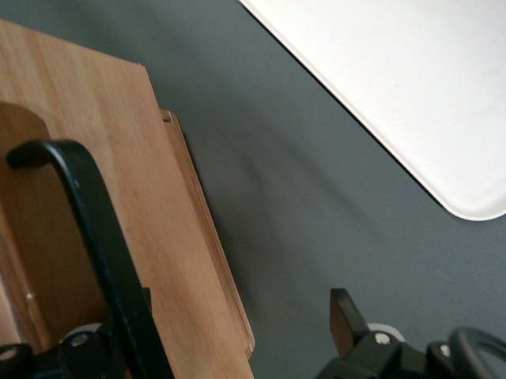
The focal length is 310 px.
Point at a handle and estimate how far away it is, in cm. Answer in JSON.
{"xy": [87, 213], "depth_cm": 10.3}
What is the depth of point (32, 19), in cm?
47.9
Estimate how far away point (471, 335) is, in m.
0.10
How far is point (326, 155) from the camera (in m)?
0.34
